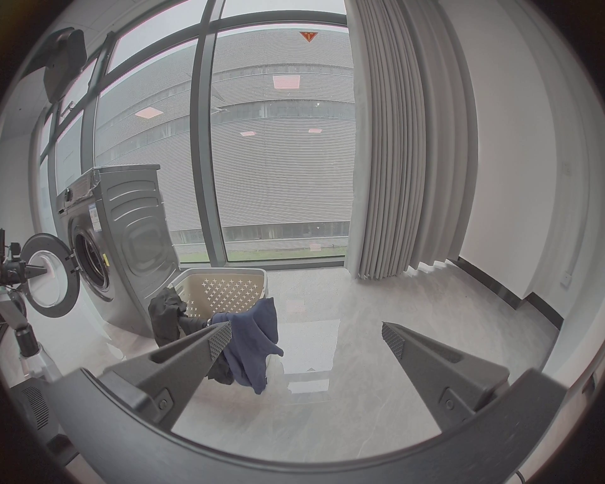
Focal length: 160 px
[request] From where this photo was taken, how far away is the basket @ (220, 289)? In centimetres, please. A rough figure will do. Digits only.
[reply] 65
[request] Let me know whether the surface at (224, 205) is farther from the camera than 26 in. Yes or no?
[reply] Yes.
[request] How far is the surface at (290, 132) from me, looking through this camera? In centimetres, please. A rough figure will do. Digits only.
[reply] 96
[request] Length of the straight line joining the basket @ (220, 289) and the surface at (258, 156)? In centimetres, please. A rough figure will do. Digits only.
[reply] 87
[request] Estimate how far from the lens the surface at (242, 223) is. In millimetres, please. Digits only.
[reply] 1194
